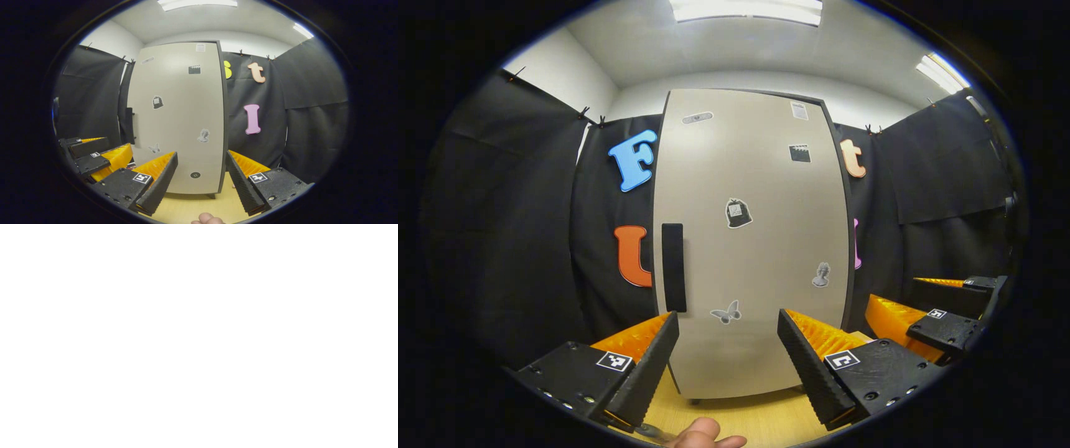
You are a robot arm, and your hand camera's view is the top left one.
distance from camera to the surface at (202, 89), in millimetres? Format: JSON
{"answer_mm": 305}

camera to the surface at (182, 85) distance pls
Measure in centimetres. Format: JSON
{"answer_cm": 30}

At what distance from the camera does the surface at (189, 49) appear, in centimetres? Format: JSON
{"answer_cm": 31}

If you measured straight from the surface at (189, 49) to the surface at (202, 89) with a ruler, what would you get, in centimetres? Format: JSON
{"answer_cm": 20}

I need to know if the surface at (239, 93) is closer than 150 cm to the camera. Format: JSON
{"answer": true}

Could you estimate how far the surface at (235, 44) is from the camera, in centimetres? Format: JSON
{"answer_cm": 87}

